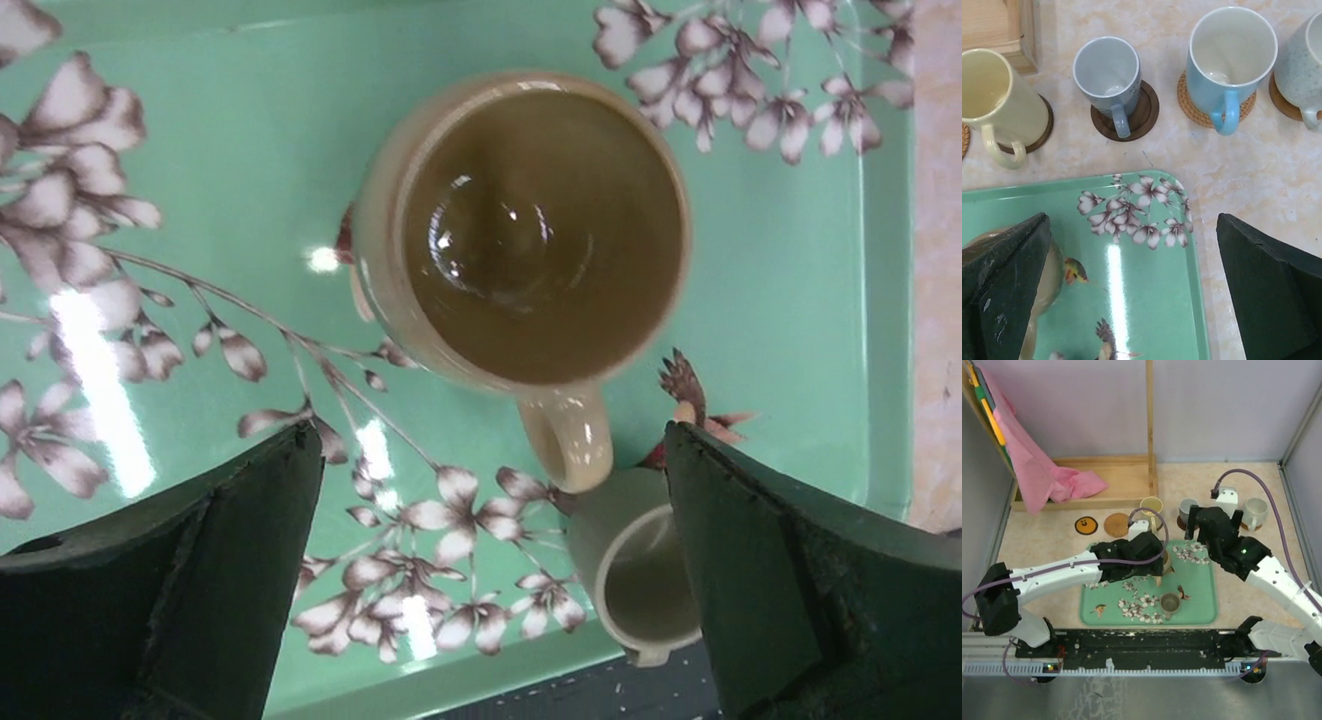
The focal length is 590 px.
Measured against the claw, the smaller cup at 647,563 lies right.
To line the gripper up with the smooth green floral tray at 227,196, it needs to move 10 centimetres left.
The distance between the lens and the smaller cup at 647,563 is 27 centimetres.
